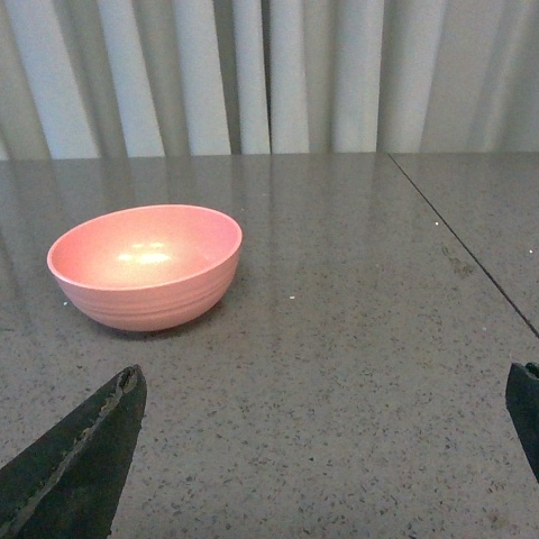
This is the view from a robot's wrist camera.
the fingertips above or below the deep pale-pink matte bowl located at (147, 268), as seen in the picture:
below
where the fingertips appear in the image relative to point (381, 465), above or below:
above
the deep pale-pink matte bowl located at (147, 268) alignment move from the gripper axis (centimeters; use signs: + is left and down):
(12.3, 12.3)
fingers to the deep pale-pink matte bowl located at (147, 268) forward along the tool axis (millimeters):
268
